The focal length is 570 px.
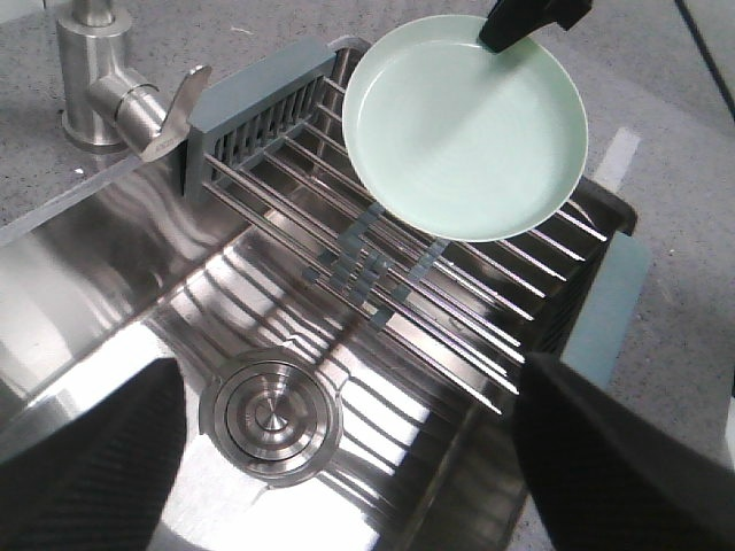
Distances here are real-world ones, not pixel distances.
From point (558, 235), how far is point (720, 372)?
17.8 cm

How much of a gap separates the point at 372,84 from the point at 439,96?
0.055 meters

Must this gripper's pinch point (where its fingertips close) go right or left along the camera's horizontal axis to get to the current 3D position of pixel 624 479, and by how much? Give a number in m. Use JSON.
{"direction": "right", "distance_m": 0.037}

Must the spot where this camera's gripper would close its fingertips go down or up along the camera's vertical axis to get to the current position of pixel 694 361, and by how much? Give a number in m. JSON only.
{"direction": "down", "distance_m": 0.056}

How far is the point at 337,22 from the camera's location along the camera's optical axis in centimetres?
62.1

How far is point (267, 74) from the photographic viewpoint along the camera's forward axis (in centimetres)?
52.3

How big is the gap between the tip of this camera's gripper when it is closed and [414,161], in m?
0.341

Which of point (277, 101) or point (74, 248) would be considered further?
point (277, 101)

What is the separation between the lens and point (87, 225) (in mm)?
418

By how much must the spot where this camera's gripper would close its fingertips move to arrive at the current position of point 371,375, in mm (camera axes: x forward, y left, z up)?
(469, -21, -101)

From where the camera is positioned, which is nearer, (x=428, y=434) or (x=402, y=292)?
(x=402, y=292)

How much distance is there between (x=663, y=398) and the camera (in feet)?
1.352

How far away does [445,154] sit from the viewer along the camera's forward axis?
0.449 m

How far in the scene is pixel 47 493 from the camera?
6.9 centimetres

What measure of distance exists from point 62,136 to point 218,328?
0.782ft

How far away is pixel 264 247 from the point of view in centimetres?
63.0

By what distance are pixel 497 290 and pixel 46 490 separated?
560mm

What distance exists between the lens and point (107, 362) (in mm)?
523

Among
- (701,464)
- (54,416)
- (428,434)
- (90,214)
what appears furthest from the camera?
(428,434)

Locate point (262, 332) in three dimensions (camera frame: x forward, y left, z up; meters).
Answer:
(0.586, 0.092, -0.085)

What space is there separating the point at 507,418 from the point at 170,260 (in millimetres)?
334

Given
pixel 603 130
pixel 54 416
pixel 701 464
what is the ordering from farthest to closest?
pixel 603 130 > pixel 54 416 > pixel 701 464

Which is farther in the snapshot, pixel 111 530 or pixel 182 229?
pixel 182 229

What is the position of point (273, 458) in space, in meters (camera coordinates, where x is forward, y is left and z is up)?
(0.519, 0.070, -0.190)

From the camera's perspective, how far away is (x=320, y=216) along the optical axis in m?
0.589

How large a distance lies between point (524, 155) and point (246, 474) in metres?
0.361

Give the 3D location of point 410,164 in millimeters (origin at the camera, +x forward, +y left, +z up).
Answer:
(442, -46, 67)
